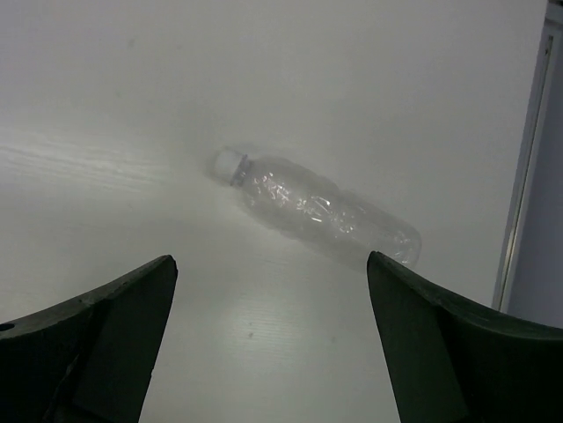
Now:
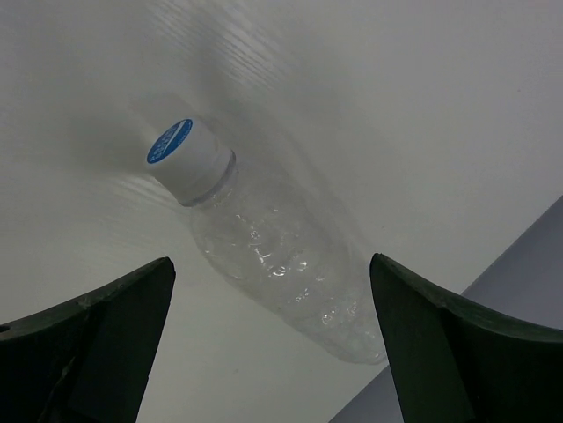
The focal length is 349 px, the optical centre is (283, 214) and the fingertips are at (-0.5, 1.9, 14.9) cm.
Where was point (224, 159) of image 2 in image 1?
[237, 163]
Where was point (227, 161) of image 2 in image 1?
[239, 162]
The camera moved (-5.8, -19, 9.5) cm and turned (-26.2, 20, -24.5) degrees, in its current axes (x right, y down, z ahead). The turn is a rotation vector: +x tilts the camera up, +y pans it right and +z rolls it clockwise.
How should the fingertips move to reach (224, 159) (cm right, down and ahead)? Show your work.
In image 1: (237, 163)
Lens distortion: small
Corrected for the turn = (237, 163) rotated by (26.2, -20, 24.5) degrees = (155, -95)
Disparity in y = -95 − 159 = -254 px
Pixels from centre = -95 − 214 = -309 px
Depth = (focal length × move down − pixels from centre × move ahead) / disparity = (349 × (-19) − (-309) × 9.5) / (-254) = (-6631 − (-2935.5)) / (-254) = -3695.5 / (-254) = 14.5 cm
Right of the camera = (x − centre x) × depth / focal length = (224 − 283) × 14.5 / 349 = -2.5 cm
Down from the camera = (y − centre y) × depth / focal length = (159 − 214) × 14.5 / 349 = -2.3 cm
Offset = (right, down, depth) − fingertips = (-2.5, -2.3, 14.5) − (-0.5, 1.9, 14.9) = (-2.0, -4.2, -0.4) cm
Is that point where the fingertips would close? no
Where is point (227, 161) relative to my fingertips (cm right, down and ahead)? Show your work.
In image 1: (239, 162)
Lens distortion: small
Corrected for the turn = (239, 162) rotated by (26.2, -20, 24.5) degrees = (158, -94)
Disparity in y = -94 − 161 = -255 px
Pixels from centre = -94 − 214 = -308 px
Depth = (focal length × move down − pixels from centre × move ahead) / disparity = (349 × (-19) − (-308) × 9.5) / (-255) = (-6631 − (-2926)) / (-255) = -3705 / (-255) = 14.5 cm
Right of the camera = (x − centre x) × depth / focal length = (227 − 283) × 14.5 / 349 = -2.3 cm
Down from the camera = (y − centre y) × depth / focal length = (161 − 214) × 14.5 / 349 = -2.2 cm
Offset = (right, down, depth) − fingertips = (-2.3, -2.2, 14.5) − (-0.5, 1.9, 14.9) = (-1.8, -4.1, -0.4) cm
Is that point where the fingertips would close? no
